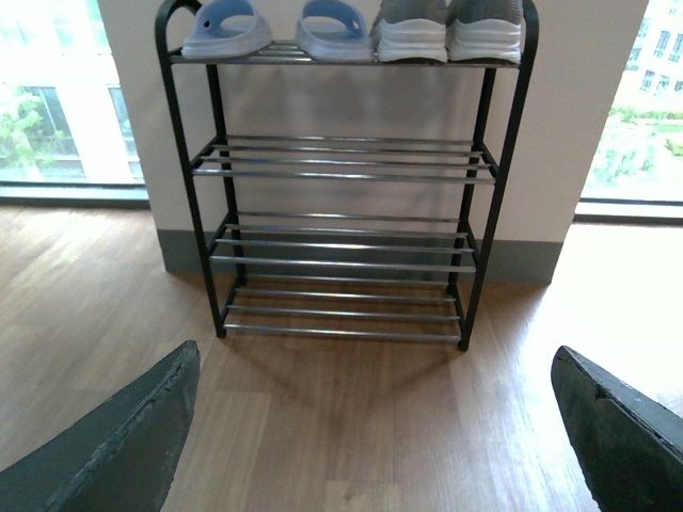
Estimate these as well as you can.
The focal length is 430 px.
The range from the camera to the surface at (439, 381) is 75 centimeters.
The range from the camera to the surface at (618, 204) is 130 centimeters.
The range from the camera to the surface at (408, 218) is 92 centimeters.
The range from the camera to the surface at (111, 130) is 127 centimeters.
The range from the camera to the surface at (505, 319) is 88 centimeters.
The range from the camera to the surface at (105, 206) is 129 centimeters.
